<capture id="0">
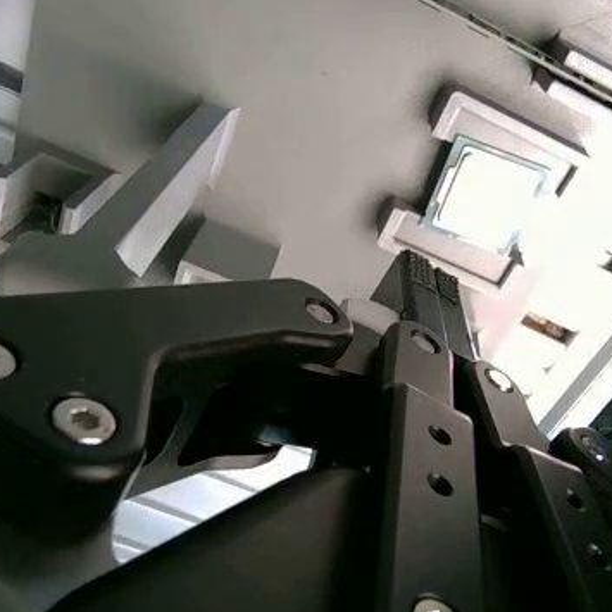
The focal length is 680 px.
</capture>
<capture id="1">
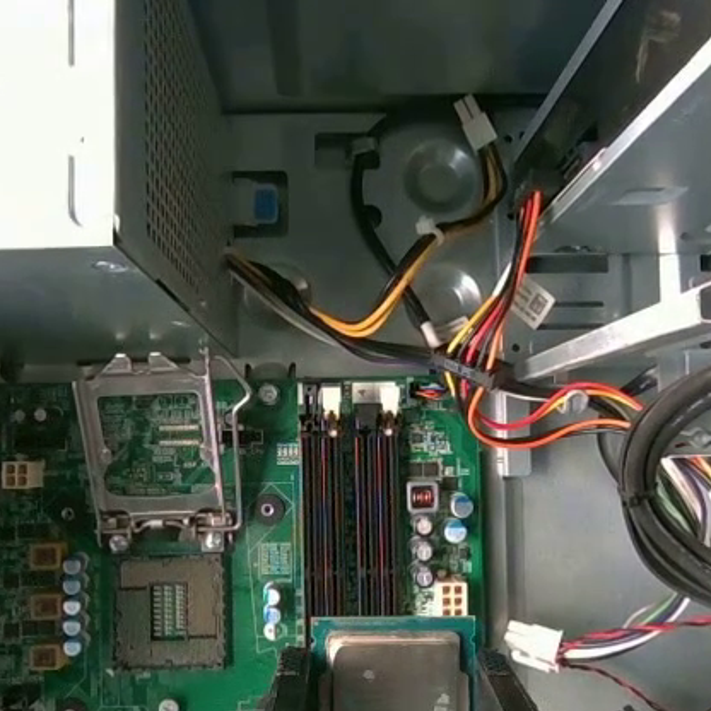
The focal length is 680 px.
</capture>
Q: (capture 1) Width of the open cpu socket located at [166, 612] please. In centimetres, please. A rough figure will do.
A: Roughly 4 cm.
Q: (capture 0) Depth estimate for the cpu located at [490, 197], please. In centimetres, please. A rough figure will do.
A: About 26 cm from the camera.
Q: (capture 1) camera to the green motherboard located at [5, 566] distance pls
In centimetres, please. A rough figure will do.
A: I'd say 25 cm.
